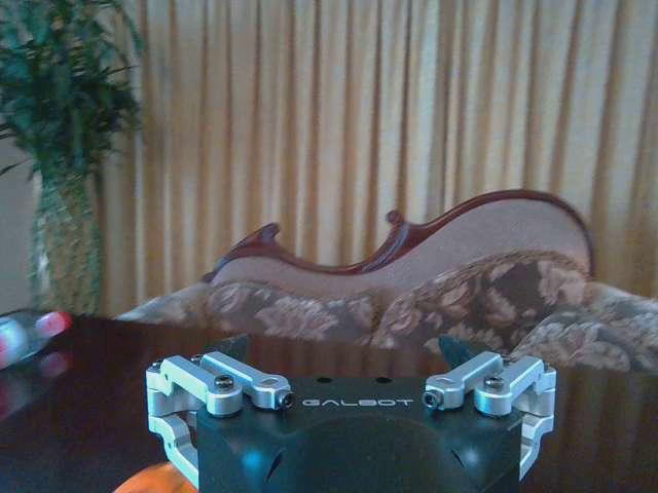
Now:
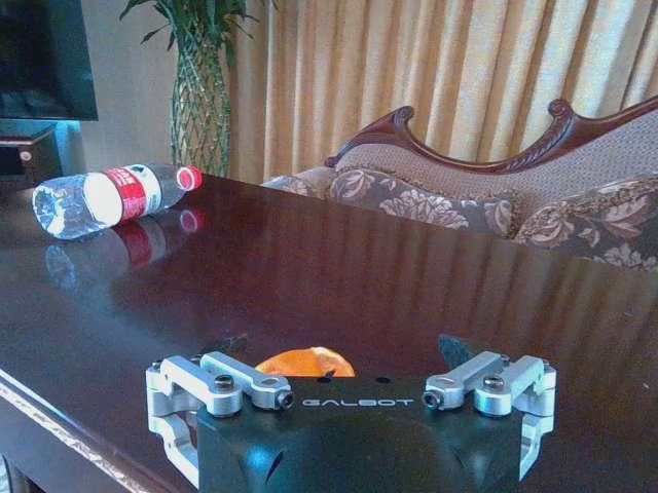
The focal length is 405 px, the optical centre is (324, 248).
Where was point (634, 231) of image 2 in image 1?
[464, 311]
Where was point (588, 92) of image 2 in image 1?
[414, 204]
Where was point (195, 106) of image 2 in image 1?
[61, 234]
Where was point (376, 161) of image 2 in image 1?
[250, 274]
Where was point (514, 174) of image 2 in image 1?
[369, 273]
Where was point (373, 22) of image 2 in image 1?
[236, 152]
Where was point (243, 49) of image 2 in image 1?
[111, 179]
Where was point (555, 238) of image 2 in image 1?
[409, 325]
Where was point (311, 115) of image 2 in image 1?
[185, 234]
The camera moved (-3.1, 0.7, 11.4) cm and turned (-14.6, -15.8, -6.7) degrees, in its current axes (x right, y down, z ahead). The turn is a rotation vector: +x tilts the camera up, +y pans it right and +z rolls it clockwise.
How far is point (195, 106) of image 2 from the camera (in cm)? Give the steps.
Same point in image 1: (61, 234)
Lens distortion: small
Corrected for the turn = (61, 234) rotated by (14.6, 15.8, 6.7) degrees = (199, 113)
Shift in y = 113 − 106 = 7 px, too small to triangulate
Depth ≈ 207.4 cm
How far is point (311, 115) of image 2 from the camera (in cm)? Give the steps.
Same point in image 1: (185, 234)
Lens distortion: small
Corrected for the turn = (185, 234) rotated by (14.6, 15.8, 6.7) degrees = (307, 121)
Shift in y = 121 − 115 = 6 px, too small to triangulate
Depth ≈ 245.1 cm
